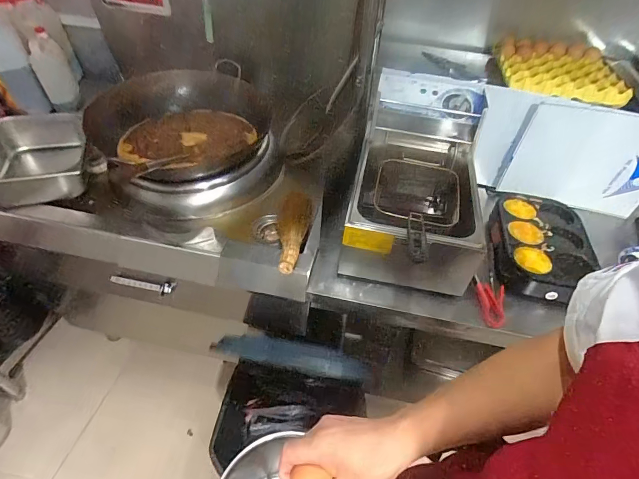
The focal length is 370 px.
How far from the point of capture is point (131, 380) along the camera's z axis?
1439 mm

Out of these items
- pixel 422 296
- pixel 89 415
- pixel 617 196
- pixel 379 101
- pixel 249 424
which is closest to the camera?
pixel 422 296

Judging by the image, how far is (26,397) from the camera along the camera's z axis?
4.555ft

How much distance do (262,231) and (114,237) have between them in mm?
365

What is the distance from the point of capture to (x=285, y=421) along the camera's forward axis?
122.6 cm

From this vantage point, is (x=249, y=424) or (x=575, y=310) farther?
(x=249, y=424)

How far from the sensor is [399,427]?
38.8 cm

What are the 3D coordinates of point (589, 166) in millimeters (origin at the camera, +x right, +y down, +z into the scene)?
(744, -200, 1000)

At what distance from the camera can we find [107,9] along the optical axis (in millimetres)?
1263

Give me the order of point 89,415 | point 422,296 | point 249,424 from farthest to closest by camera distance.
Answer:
1. point 89,415
2. point 249,424
3. point 422,296

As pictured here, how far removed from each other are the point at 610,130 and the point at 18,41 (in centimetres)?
166.2

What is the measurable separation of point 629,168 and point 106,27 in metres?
1.70

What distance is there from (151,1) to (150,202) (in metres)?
0.67

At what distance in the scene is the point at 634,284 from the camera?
25.4 centimetres

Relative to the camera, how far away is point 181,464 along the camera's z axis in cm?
132.3

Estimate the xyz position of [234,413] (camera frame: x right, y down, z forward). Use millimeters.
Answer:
(-271, 556, 1199)

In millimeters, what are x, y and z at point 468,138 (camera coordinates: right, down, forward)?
(381, -258, 939)

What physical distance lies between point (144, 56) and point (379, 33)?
865 millimetres

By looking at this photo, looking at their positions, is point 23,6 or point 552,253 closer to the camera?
point 552,253

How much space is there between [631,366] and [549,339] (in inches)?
7.33

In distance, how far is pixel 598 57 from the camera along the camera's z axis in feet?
3.55

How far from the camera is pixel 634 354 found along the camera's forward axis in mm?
232

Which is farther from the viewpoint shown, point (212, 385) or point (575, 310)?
point (212, 385)
